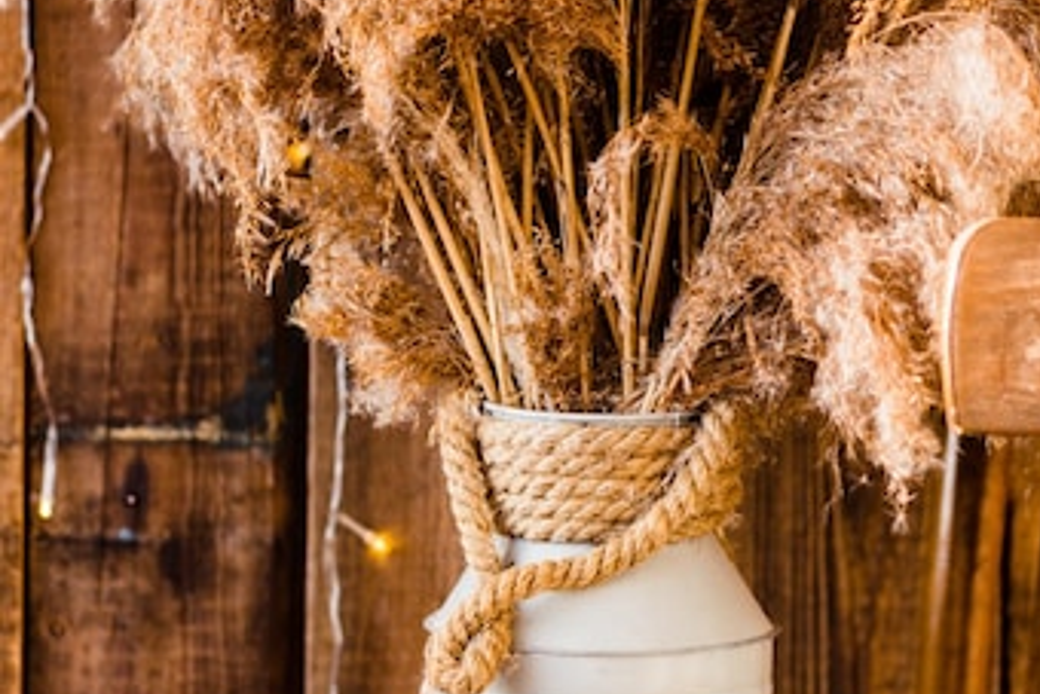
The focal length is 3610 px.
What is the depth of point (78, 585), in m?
1.83
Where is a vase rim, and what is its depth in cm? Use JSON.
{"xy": [588, 417], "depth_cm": 153.0}
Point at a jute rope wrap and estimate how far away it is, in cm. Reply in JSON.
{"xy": [570, 509], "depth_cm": 152.6}
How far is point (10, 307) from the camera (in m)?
1.83
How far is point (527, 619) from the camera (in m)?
1.52
